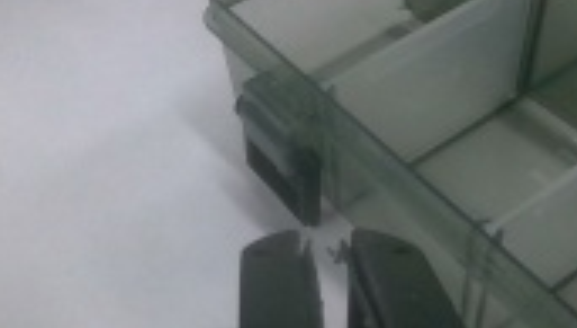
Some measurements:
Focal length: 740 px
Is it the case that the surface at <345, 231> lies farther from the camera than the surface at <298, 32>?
no
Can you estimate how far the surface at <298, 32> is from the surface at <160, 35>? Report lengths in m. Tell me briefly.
They're about 0.056 m apart.
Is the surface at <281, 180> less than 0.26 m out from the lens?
yes
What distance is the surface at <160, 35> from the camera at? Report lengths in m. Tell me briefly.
The camera is 0.243 m from the surface at <160, 35>.
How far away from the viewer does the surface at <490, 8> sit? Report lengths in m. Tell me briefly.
That's 0.173 m.
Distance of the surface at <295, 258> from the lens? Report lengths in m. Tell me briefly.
Estimated at 0.096 m.
